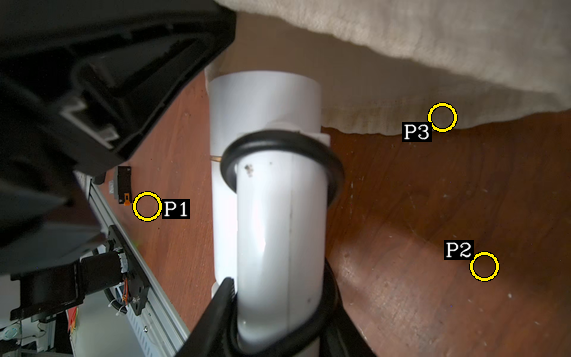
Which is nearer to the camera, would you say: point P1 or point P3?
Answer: Point P3
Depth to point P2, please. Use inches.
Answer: Around 4.4 inches
